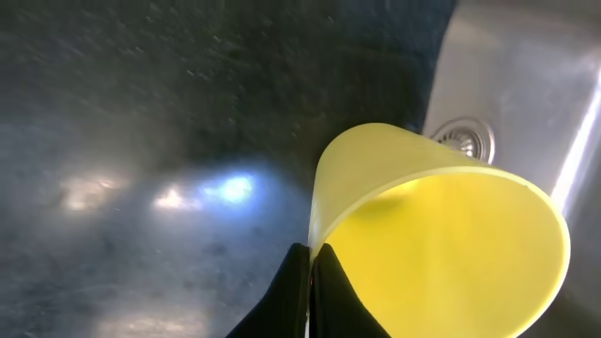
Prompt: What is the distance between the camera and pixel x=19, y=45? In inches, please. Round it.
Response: Maybe 4 in.

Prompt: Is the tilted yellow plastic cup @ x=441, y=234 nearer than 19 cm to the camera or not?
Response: yes

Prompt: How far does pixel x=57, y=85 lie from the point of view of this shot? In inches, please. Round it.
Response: Roughly 5 in.

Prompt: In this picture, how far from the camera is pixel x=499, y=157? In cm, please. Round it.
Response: Somewhere near 19 cm.

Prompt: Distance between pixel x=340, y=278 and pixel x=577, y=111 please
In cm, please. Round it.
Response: Roughly 21 cm.

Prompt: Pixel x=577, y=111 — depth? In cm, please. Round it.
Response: Close to 19 cm.

